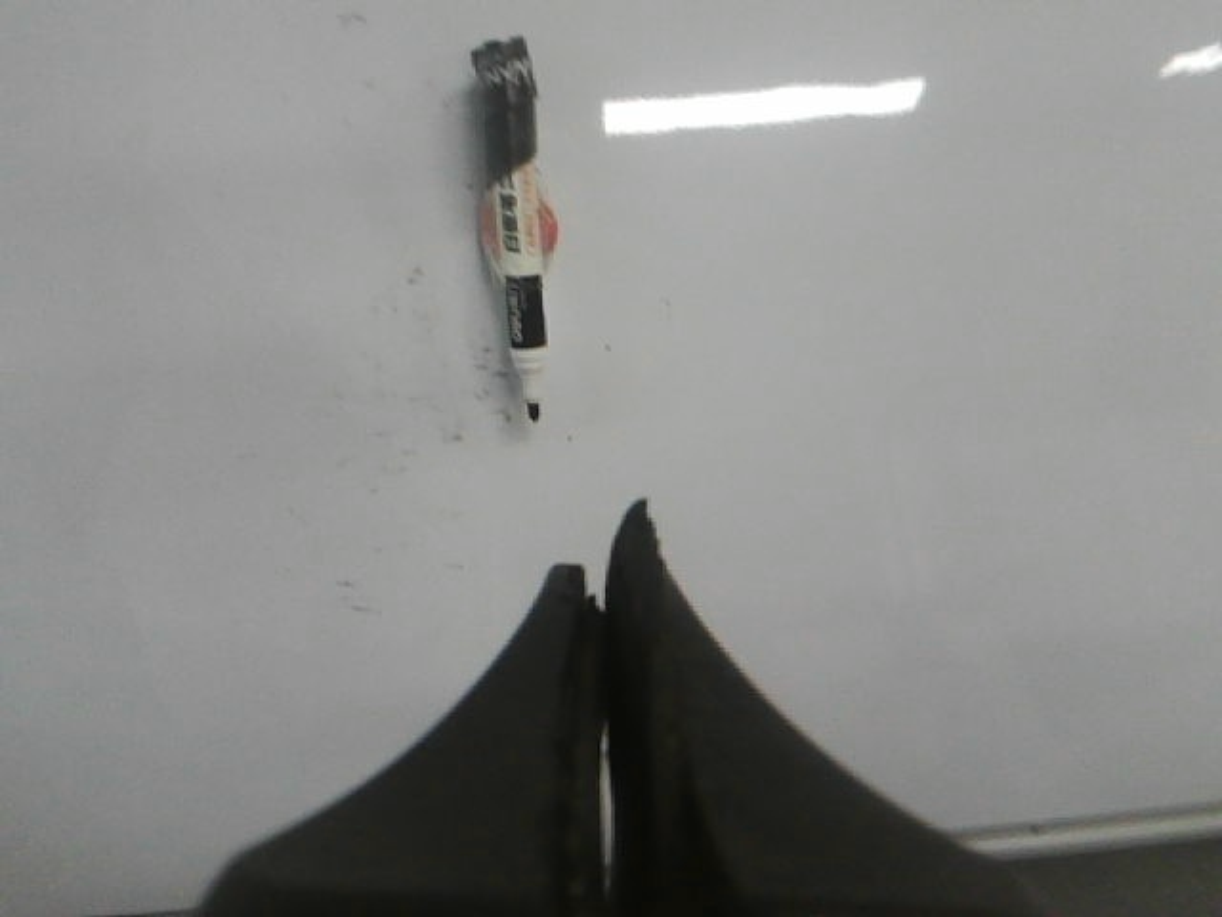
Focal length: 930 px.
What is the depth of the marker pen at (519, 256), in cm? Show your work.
Physical size ≈ 13.5 cm
Opposite edges: (508, 41), (528, 409)
Size in pixels = sqrt((528 - 508)^2 + (409 - 41)^2) = 369 px
Depth = focal length * physical size / size in pixels = 930 * 13.5 / 369 = 34.0 cm
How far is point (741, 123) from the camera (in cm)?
36.4
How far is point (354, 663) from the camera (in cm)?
41.8
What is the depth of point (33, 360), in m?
0.371
